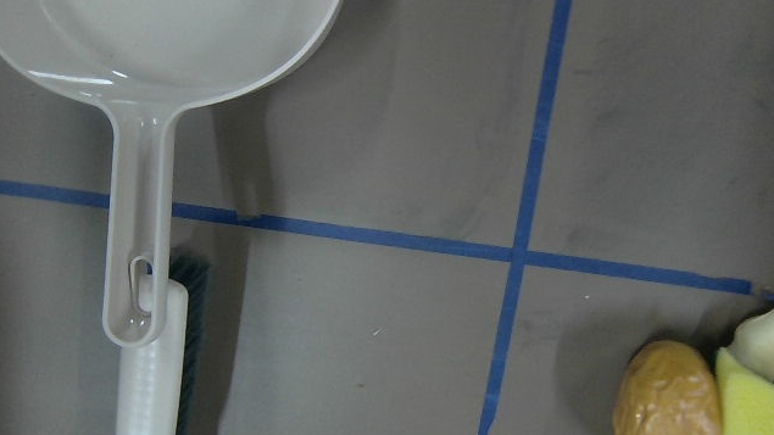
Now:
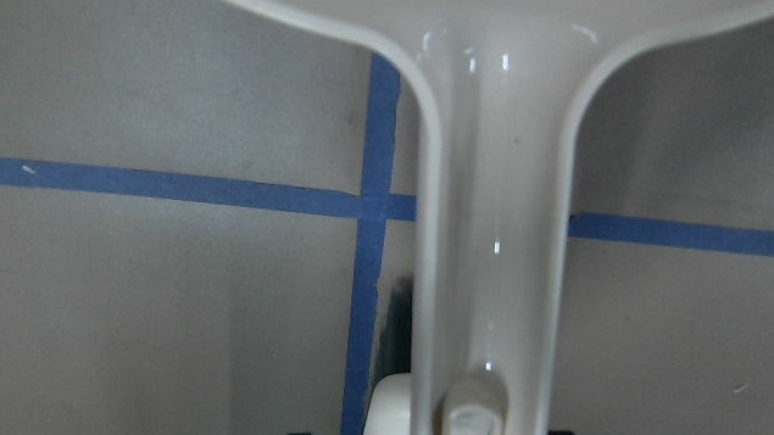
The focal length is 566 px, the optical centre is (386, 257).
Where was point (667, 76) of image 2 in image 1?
[286, 145]
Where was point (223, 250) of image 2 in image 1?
[81, 230]
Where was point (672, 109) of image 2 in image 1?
[292, 161]
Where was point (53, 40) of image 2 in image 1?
[12, 122]
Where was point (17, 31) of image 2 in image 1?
out of view
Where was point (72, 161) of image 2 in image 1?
[12, 179]
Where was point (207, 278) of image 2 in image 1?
[72, 247]
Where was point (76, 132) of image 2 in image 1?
[16, 165]
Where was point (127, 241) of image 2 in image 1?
[33, 224]
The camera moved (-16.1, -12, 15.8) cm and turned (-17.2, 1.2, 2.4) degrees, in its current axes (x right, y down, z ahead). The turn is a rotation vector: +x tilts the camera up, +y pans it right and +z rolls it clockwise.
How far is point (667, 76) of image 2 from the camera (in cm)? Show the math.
Same point in image 1: (286, 145)
Lens distortion: small
Without the rotation = (286, 145) rotated by (17.2, -1.2, -2.4) degrees = (252, -44)
Disparity in x = 252 - 667 = -415 px
Pixels from centre = 252 - 386 = -134 px
Depth = (focal length * move right - pixels from centre * move ahead) / disparity = (566 * (-16.1) - (-134) * 15.8) / (-415) = (-9112.6 - (-2117.2)) / (-415) = -6995.4 / (-415) = 16.9 cm
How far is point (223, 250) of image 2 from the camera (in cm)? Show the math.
Same point in image 1: (81, 230)
Lens distortion: small
Without the rotation = (81, 230) rotated by (17.2, -1.2, -2.4) degrees = (42, 65)
Disparity in y = 65 - 250 = -185 px
Pixels from centre = 65 - 257 = -192 px
Depth = (focal length * move down - pixels from centre * move ahead) / disparity = (566 * (-12) - (-192) * 15.8) / (-185) = (-6792 - (-3033.6)) / (-185) = -3758.4 / (-185) = 20.3 cm
